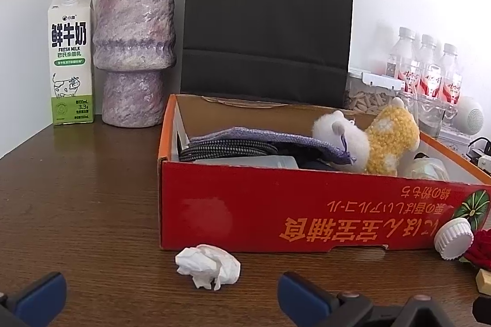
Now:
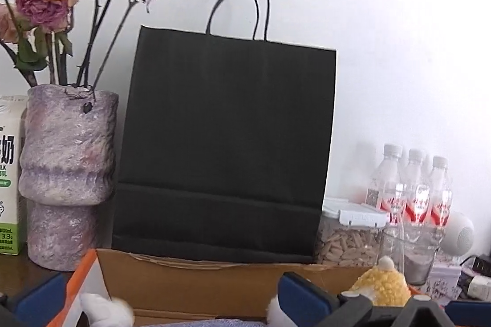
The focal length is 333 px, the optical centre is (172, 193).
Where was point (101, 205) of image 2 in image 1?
[167, 69]
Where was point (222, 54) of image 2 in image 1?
out of view
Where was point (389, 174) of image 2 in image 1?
[405, 51]
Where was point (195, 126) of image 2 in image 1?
[243, 3]
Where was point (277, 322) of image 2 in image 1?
[320, 136]
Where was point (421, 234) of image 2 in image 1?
[434, 107]
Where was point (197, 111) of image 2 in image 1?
out of view
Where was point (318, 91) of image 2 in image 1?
out of view
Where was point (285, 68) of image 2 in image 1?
out of view
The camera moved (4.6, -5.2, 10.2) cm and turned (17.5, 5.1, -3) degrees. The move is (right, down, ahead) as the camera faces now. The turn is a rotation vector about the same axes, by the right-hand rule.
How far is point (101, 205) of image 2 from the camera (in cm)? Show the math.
In image 1: (167, 69)
Lens distortion: too large to triangulate
Depth by eye ≈ 44.2 cm
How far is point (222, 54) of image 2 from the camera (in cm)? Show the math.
In image 1: out of view, so can't triangulate
Depth by eye ≈ 37.9 cm
